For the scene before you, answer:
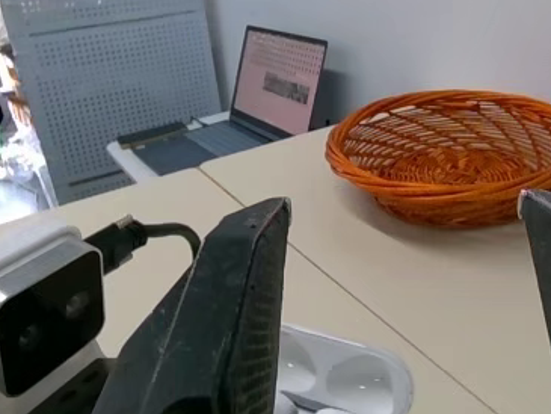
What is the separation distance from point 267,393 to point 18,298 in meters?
0.170

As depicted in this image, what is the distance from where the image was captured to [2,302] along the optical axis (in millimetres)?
220

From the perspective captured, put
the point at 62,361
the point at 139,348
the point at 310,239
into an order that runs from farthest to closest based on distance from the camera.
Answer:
the point at 310,239 → the point at 62,361 → the point at 139,348

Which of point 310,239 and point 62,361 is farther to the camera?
point 310,239

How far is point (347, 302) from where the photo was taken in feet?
1.792

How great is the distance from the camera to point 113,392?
68 millimetres

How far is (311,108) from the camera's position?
1215 millimetres

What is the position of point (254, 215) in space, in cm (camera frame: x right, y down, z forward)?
(-0.3, 0.1, 9.2)

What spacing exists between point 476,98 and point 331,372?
2.187 ft

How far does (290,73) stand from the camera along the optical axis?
1.292m

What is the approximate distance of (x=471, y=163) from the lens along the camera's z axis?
2.415ft

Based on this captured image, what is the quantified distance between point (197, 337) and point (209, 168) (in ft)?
2.637

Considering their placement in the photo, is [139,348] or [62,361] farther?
[62,361]

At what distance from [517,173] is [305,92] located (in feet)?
2.042

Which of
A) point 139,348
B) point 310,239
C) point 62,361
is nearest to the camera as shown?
point 139,348

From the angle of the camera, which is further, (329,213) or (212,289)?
(329,213)

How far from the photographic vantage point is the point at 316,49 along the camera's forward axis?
1215 millimetres

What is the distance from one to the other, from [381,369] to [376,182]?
430 millimetres

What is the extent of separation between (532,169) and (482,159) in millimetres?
70

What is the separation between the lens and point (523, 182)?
0.564 metres

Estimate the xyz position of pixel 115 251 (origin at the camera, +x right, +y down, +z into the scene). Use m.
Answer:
(-0.072, 0.020, 0.284)

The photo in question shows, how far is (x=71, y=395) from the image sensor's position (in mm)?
257

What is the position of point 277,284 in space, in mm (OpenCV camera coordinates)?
(1, 12, 92)
